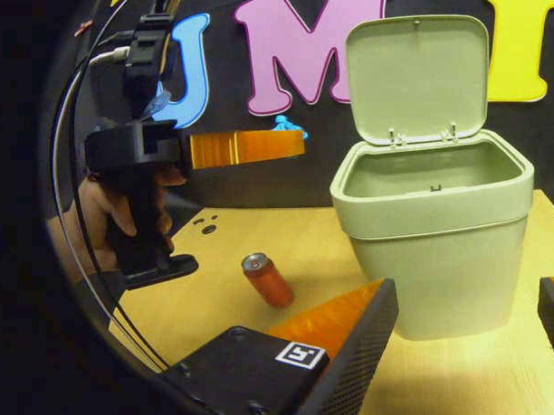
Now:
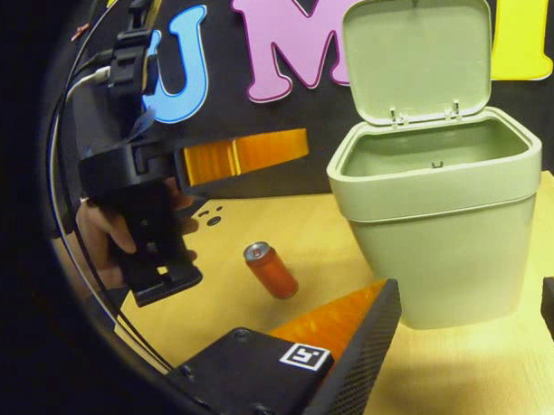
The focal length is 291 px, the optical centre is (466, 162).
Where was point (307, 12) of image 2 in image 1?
[309, 27]
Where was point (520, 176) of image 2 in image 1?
[514, 199]
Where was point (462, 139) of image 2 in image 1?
[457, 160]
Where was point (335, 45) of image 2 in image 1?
[336, 62]
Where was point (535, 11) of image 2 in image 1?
[531, 33]
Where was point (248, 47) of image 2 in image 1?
[250, 59]
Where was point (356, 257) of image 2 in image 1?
[354, 271]
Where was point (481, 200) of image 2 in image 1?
[476, 221]
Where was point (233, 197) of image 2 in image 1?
[229, 206]
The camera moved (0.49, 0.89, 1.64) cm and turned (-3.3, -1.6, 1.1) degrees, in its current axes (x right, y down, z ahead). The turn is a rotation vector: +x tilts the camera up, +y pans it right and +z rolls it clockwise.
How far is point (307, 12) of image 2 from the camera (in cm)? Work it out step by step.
Match in image 1: (309, 27)
Lens distortion: too large to triangulate
Depth: about 43.2 cm
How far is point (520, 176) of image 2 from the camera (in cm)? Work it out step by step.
Match in image 1: (514, 199)
Lens distortion: too large to triangulate
Depth: about 26.4 cm
